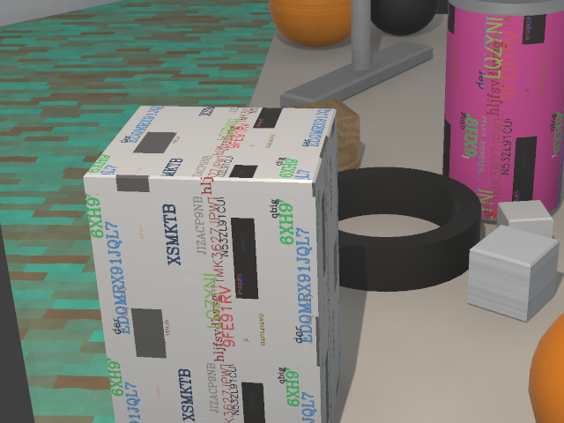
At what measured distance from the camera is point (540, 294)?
47.2 centimetres

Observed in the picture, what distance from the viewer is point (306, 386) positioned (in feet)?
1.17

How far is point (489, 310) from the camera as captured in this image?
0.48 m

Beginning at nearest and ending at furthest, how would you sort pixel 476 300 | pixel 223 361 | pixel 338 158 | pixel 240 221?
1. pixel 240 221
2. pixel 223 361
3. pixel 476 300
4. pixel 338 158

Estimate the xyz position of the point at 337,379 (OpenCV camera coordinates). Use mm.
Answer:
(23, 70, 423)

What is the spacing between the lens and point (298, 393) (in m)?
0.36

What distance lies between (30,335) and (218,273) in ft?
5.06

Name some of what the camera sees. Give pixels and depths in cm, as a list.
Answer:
- box (219, 264): 34.1 cm

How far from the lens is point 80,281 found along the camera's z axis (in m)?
1.99

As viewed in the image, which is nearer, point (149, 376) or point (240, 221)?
point (240, 221)

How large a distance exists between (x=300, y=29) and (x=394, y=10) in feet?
0.28

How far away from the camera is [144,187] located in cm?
33.3

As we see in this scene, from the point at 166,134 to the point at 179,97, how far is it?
8.617 ft

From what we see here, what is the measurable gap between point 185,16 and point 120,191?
139.87 inches

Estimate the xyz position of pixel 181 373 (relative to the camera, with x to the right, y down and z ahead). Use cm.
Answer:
(-3.6, 5.7, 36.3)

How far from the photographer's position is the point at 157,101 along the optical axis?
2933 millimetres

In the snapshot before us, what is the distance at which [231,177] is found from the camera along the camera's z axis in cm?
32.8

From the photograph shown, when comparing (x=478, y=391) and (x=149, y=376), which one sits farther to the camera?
(x=478, y=391)
